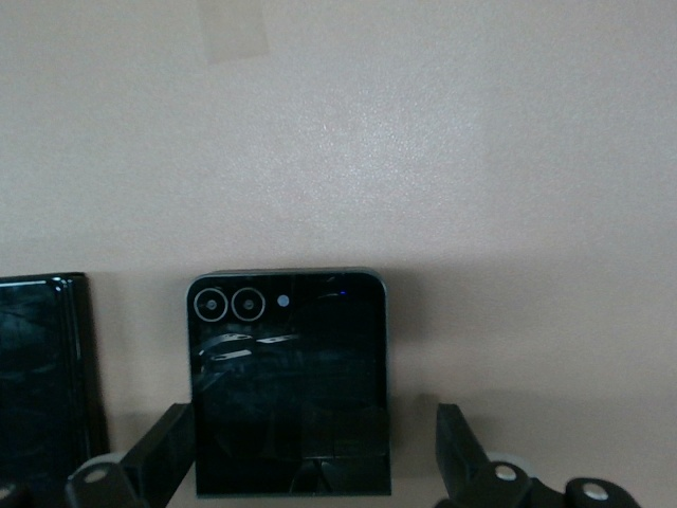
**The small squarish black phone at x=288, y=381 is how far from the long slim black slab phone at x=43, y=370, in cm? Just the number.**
9.2

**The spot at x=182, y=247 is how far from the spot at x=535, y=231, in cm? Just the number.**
13.4

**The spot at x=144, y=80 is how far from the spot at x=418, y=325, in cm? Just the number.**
13.9

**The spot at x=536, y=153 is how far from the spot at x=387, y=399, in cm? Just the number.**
10.4

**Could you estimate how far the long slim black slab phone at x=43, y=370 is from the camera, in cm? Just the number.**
15.0

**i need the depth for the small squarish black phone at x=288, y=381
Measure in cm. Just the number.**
13.9

